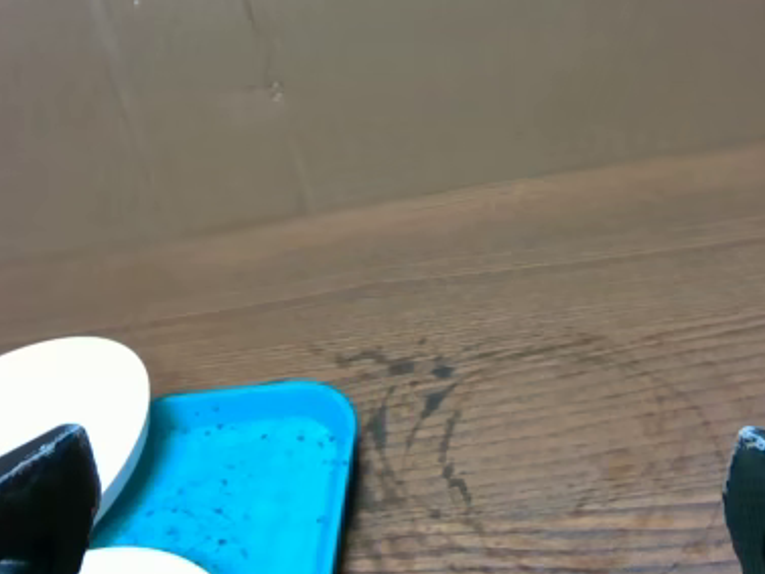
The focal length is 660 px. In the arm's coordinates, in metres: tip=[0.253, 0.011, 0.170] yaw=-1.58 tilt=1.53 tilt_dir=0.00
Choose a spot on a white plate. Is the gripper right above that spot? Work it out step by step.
White plate: at (74, 378)
Going straight down, the gripper lands: below the picture
Error right in the picture ≈ -0.252 m
Error up in the picture ≈ 0.258 m
Picture right, in the arm's axes = (cos(yaw), sin(yaw)) = (cos(-1.58), sin(-1.58)) = (-0.009, -1.000)
Picture up, in the arm's axes = (-sin(yaw), cos(yaw)) = (1.000, -0.009)
Move = error right × picture right + error up × picture up = -0.252 × (-0.009, -1.000) + 0.258 × (1.000, -0.009) = (0.260, 0.250) m
Target = tip + move = (0.253, 0.011) + (0.260, 0.250) = (0.513, 0.261) m
Length of the move = √(0.260² + 0.250²) = 0.361 m
Lined up (within 0.02 m)? 0.361 ≥ 0.02, so no
